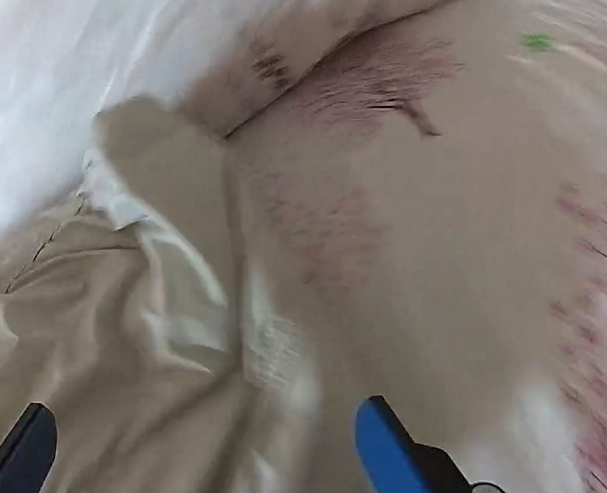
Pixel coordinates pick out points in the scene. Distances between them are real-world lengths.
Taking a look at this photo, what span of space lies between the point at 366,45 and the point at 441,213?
0.519ft

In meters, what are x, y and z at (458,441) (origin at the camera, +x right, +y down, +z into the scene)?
(0.061, 0.070, 0.152)

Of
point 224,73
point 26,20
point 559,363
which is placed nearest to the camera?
point 559,363

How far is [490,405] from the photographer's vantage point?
15.4 centimetres

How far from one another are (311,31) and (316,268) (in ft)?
0.557

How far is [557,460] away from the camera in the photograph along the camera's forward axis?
13.2cm

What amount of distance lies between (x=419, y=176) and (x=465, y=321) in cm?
8.1

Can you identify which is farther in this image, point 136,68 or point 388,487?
point 136,68

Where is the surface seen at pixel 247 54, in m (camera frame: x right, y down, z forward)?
(-0.032, -0.126, 0.276)

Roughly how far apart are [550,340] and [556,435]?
0.037 meters

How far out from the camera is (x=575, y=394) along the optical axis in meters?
0.141

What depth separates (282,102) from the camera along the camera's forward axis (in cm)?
30.6

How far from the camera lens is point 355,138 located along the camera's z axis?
257mm

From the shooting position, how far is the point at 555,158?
19.5cm

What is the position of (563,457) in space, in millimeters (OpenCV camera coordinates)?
(98, 71, 131)

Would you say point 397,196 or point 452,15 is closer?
point 397,196

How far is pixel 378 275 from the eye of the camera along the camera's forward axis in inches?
8.08

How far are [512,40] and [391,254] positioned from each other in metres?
0.169

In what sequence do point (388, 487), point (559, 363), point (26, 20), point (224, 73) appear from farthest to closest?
point (224, 73)
point (26, 20)
point (559, 363)
point (388, 487)

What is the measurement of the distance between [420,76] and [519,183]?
101 mm

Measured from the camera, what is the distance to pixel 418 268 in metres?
0.199

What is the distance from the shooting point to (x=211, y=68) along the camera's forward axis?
10.69 inches

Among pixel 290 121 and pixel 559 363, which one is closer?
pixel 559 363
